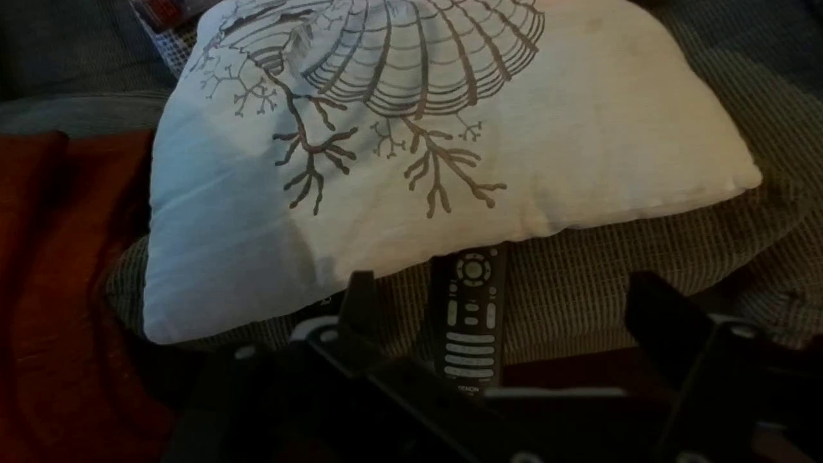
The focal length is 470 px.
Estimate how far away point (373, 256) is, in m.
0.305
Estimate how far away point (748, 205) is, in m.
0.330
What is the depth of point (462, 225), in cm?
29.8
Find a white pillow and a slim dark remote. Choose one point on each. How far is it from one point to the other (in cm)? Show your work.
White pillow: pixel (352, 158), depth ~ 29.9 cm
Slim dark remote: pixel (467, 296), depth ~ 35.4 cm
Gap across the image ~ 12.3 cm
Depth gap = 35.4 - 29.9 = 5.5 cm
Straight-line distance = sqrt(gap across the image**2 + depth gap**2) = sqrt(12.3**2 + 5.5**2) = 13.5 cm
